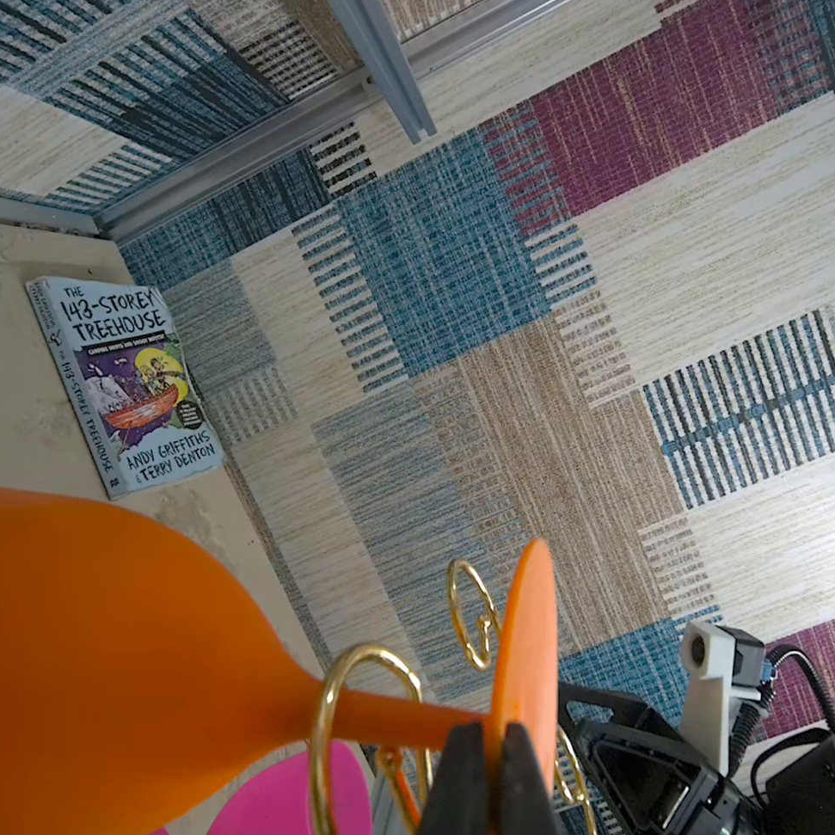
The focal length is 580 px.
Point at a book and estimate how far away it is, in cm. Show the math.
Pixel: (109, 332)
Edge pixels: (89, 281), (168, 482)
Size in pixels = √((168 - 89)² + (482 - 281)²) = 216 px
Actual size ≈ 19.7 cm
Distance from the camera = focal length · actual size / size in pixels = 580 · 19.7 / 216 = 52.9 cm
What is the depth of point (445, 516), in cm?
74.9
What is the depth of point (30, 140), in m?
0.502
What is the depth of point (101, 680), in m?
0.116
